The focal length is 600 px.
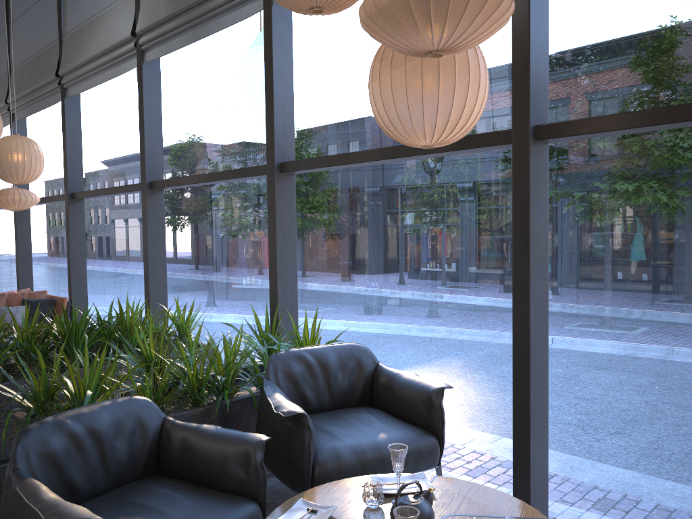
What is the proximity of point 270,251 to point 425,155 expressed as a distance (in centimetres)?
155

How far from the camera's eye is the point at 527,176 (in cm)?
303

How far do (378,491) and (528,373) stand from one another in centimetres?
114

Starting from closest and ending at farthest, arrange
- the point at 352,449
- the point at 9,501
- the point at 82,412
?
the point at 9,501
the point at 82,412
the point at 352,449

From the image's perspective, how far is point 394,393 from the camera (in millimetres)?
3487

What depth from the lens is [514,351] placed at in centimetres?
312

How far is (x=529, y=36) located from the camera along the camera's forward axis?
299cm

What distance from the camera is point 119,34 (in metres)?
6.11

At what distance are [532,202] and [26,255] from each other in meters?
8.28

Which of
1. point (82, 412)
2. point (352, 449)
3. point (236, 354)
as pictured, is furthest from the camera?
point (236, 354)

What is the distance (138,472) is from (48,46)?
6712 millimetres

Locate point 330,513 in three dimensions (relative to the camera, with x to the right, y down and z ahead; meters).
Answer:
(-0.06, 0.97, 2.28)

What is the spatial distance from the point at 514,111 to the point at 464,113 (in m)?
0.98

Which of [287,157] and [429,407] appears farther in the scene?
[287,157]

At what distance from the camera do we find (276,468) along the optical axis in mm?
3059

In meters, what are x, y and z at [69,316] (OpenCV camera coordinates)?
(-3.47, 0.72, 7.54)

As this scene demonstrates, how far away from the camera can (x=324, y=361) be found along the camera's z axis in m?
3.59

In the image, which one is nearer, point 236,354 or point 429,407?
point 429,407

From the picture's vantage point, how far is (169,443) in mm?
2856

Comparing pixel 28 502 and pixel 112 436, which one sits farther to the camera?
pixel 112 436

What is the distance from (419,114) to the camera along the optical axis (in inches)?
86.0

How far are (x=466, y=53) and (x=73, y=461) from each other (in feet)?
7.55

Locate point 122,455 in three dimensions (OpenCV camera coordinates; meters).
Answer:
(-1.03, 0.90, 2.75)
